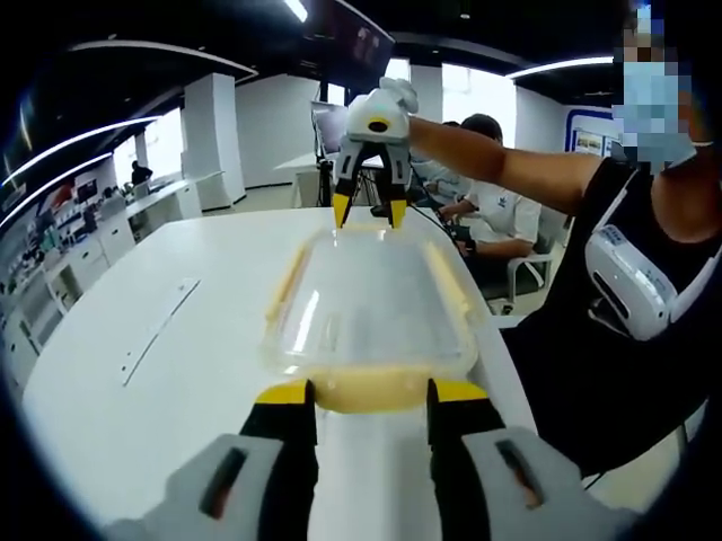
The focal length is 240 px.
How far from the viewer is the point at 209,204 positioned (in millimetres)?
3399

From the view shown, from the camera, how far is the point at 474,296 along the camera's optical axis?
0.38m

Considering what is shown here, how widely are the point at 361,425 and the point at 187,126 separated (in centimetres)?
479.0

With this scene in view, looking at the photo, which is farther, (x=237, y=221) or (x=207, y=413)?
(x=237, y=221)

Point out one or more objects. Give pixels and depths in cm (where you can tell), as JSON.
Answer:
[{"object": "end latch", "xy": [372, 390], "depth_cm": 10.7}, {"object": "thin pale strip", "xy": [158, 330]}, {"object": "clear-lidded storage box", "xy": [371, 317]}]

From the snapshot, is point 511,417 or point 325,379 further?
point 511,417

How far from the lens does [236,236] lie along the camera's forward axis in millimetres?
620

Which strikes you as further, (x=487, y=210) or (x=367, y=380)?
(x=487, y=210)

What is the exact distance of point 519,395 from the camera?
0.698 feet

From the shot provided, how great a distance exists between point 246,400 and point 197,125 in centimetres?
451.8

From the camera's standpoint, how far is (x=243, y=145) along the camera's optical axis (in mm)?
3903

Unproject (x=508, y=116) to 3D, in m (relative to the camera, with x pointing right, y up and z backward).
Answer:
(3.037, 3.279, -3.666)

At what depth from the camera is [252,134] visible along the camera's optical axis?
381.4cm

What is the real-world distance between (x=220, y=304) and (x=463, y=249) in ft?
2.67

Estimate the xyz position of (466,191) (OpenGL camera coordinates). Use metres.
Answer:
(0.750, 0.588, -1.621)

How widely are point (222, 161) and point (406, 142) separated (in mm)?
4158

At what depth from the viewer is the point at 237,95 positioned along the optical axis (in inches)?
130.36

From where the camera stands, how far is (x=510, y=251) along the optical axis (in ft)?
2.55
